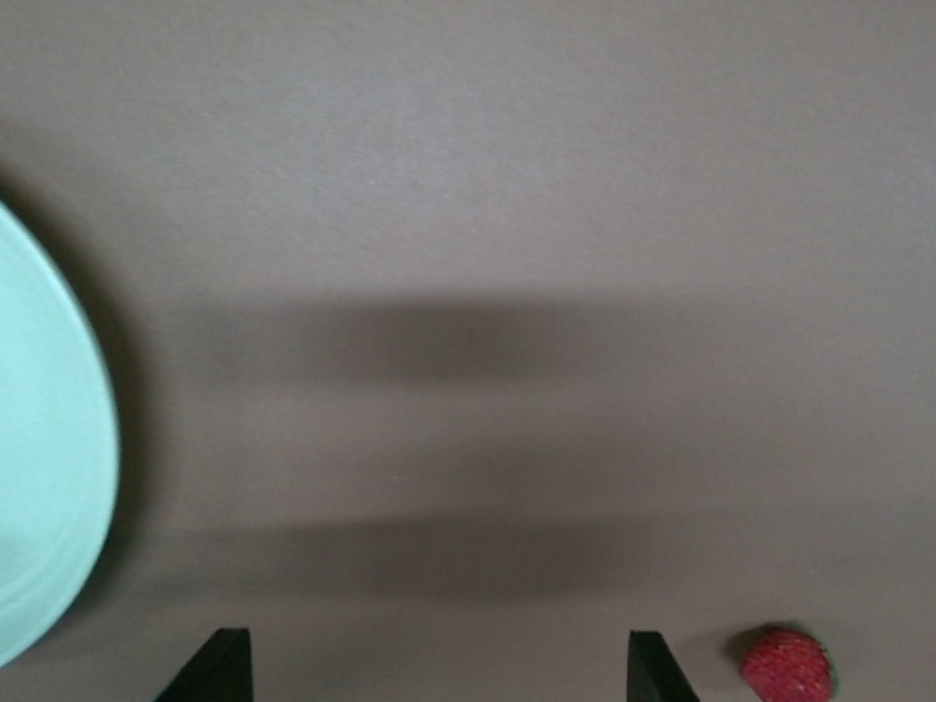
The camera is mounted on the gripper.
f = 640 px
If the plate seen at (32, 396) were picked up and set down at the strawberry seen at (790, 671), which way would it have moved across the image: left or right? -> right
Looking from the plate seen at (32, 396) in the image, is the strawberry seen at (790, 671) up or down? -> down
